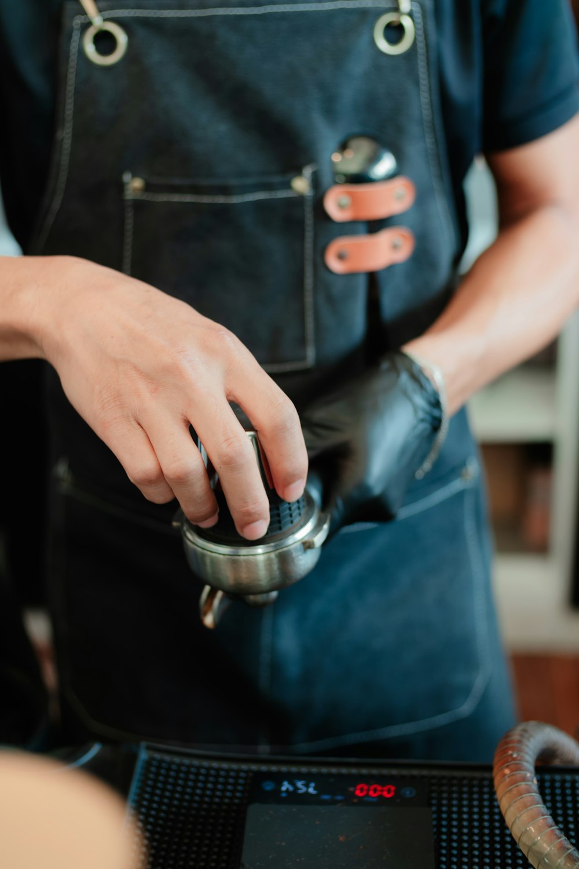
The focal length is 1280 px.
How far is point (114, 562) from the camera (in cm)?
92.2
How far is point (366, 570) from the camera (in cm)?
91.0
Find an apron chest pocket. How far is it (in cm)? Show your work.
Pixel: (232, 255)
Edge pixels: (126, 173), (311, 319)
Apparent size = sqrt((311 - 126)**2 + (319 - 173)**2) = 236 px
True size ~ 15.5 cm
Distance = focal length * true size / apparent size = 1280 * 15.5 / 236 = 84.1 cm
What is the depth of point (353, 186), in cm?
83.0
